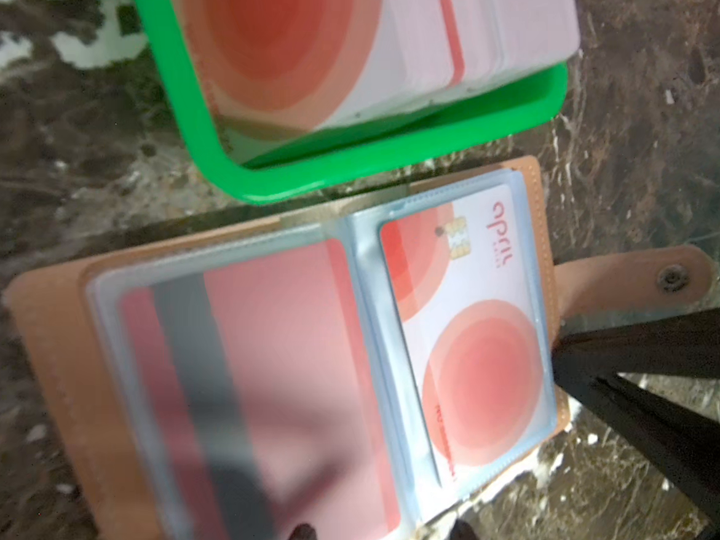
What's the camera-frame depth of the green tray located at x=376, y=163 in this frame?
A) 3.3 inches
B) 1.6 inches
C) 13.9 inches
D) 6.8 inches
A

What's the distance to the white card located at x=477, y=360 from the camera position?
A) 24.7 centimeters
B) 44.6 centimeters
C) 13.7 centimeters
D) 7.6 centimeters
C

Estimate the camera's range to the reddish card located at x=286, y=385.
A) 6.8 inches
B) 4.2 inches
B

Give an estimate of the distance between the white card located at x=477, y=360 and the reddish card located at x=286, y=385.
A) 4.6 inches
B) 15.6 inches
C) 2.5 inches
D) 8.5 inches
C

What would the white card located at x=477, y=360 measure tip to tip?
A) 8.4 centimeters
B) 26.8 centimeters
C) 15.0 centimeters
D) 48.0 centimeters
A

